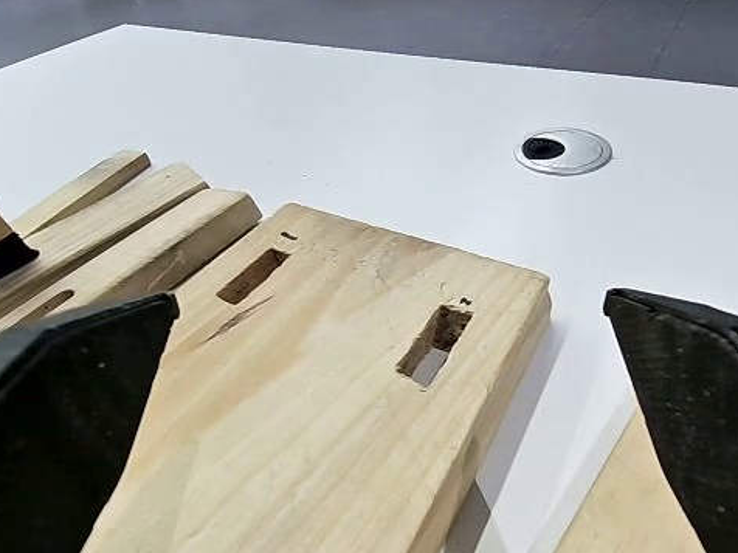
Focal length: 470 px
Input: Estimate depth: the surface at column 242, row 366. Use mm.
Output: Around 172mm.
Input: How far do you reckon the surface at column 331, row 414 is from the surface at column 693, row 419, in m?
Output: Roughly 0.105m in a straight line.
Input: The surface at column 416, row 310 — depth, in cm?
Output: That's 18.1cm.
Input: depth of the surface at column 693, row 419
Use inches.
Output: Around 2.7in.
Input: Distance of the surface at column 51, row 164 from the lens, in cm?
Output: The depth is 39.1cm.
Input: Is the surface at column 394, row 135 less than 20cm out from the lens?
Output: no
